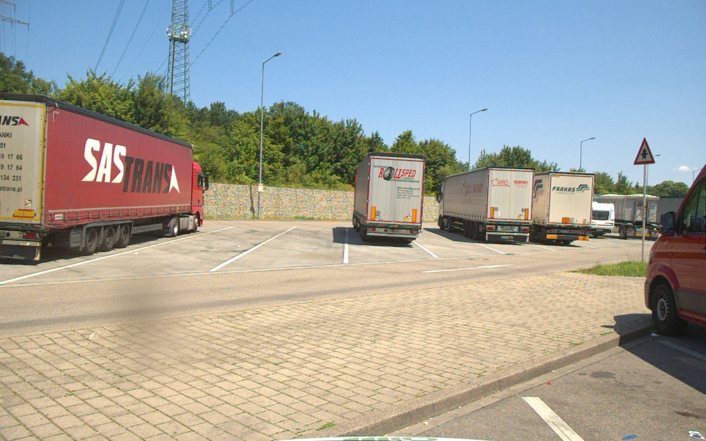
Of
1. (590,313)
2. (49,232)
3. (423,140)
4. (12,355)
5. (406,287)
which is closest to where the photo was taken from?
(12,355)

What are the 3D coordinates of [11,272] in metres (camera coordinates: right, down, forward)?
(-8.01, 1.23, 13.68)

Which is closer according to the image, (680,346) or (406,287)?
(680,346)

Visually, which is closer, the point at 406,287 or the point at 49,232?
the point at 406,287

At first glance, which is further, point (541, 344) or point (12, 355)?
point (541, 344)

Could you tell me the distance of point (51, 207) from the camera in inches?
594

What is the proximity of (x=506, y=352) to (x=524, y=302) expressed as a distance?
12.2 ft

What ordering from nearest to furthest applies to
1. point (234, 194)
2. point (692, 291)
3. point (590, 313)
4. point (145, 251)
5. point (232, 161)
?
1. point (692, 291)
2. point (590, 313)
3. point (145, 251)
4. point (234, 194)
5. point (232, 161)

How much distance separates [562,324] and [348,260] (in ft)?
40.5

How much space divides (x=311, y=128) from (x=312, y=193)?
25.0 ft

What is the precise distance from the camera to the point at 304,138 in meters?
57.3

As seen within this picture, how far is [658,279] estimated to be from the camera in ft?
27.9

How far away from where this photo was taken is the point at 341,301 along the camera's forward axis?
30.7 feet

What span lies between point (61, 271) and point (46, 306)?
524 cm

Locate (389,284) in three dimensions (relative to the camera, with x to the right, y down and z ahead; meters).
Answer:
(0.66, 1.41, 12.90)

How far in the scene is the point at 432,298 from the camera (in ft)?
32.6

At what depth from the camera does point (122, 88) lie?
43.8 meters

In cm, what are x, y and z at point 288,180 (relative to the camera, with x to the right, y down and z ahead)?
(-650, -319, 5493)

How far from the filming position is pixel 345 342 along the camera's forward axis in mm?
6570

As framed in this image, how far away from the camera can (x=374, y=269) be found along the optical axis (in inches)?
660

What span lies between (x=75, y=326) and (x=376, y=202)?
19786mm

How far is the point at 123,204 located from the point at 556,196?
23.1 metres

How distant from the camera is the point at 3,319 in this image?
7.98 meters
